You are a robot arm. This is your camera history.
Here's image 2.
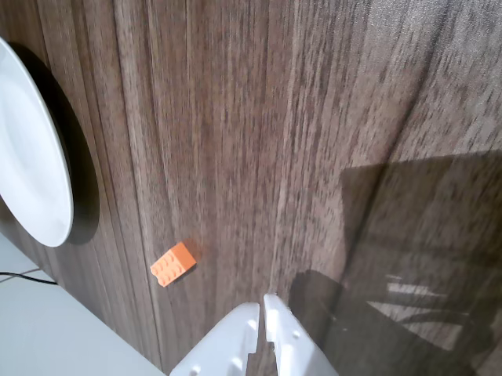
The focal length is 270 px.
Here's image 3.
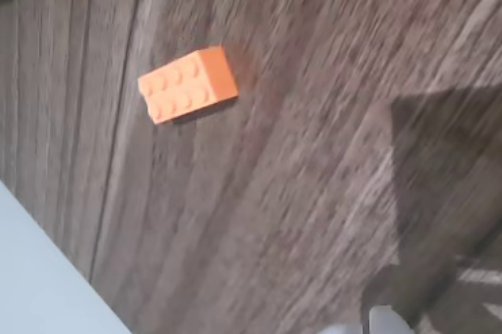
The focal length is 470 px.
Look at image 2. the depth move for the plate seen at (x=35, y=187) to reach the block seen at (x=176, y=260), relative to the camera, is closer
